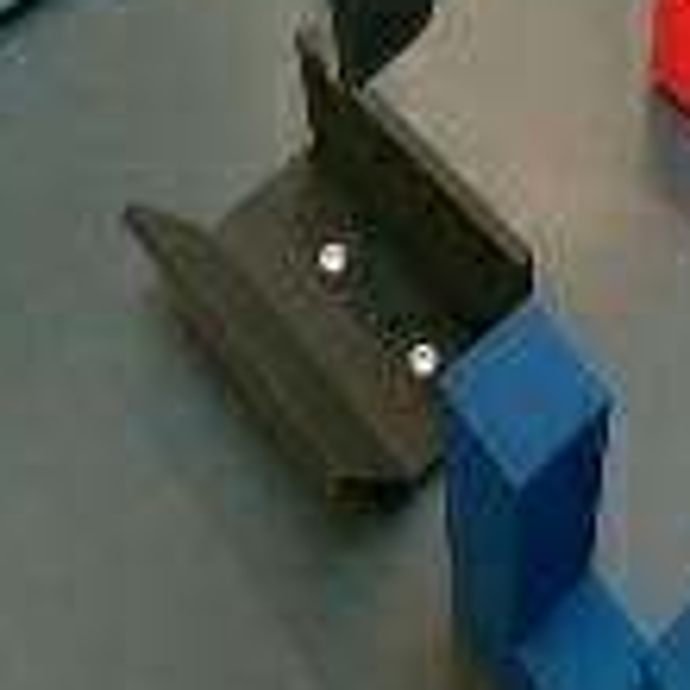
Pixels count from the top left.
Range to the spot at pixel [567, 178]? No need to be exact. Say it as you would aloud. Thirty-nine centimetres
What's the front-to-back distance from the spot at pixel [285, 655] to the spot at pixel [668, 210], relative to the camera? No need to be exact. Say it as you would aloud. Six centimetres
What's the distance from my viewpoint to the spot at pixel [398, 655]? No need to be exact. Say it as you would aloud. Thirty-one centimetres
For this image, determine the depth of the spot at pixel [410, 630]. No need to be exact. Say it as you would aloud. Thirty-one centimetres
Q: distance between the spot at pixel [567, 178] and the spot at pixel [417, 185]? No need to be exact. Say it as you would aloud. Eight centimetres
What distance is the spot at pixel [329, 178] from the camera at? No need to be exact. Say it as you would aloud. Forty centimetres
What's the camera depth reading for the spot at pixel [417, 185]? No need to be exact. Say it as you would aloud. Thirty-five centimetres
